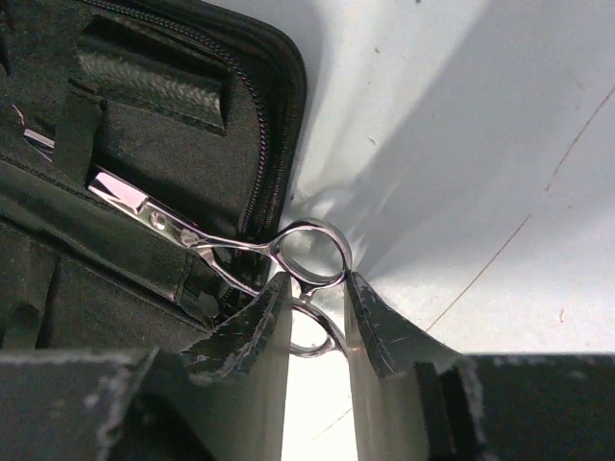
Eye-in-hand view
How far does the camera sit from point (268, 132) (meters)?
approximately 0.122m
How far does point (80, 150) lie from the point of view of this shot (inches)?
approximately 6.0in
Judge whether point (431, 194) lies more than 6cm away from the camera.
yes
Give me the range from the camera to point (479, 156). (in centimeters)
approximately 11.6cm
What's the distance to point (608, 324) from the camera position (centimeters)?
approximately 12.1cm
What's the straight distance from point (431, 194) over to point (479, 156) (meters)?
approximately 0.018m
